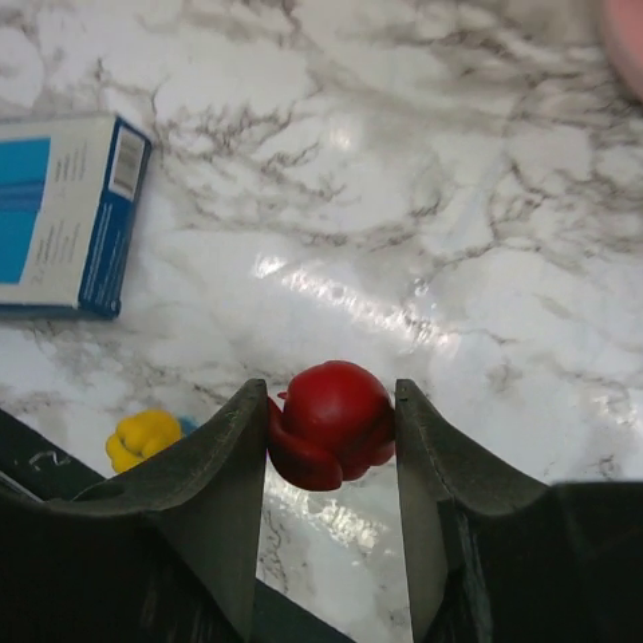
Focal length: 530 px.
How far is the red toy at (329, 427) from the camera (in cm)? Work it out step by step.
Actual span: about 3.2 cm
Opposite edges: (302, 373), (355, 478)
Apparent span = sqrt((355 - 302)^2 + (478 - 373)^2) = 118 px
Depth = focal length * actual span / apparent span = 530 * 3.2 / 118 = 14.4 cm
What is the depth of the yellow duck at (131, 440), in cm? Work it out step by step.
Actual span: about 3.3 cm
Opposite edges: (107, 454), (174, 418)
Apparent span = sqrt((174 - 107)^2 + (454 - 418)^2) = 76 px
Depth = focal length * actual span / apparent span = 530 * 3.3 / 76 = 23.0 cm
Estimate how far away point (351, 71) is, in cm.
30.2
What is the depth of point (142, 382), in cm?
29.1
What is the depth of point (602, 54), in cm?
27.3
